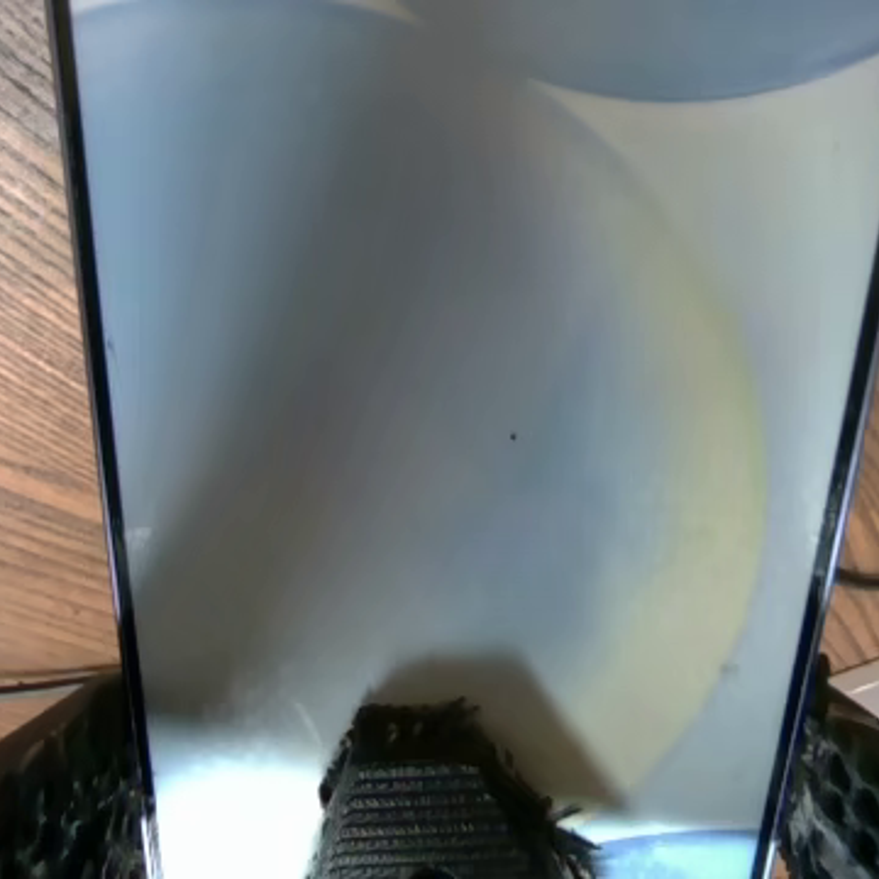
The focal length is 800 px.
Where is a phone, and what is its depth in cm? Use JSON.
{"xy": [487, 233], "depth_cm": 6.9}
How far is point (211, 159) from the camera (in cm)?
6.6
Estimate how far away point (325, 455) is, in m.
0.075
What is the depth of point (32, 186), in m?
0.146
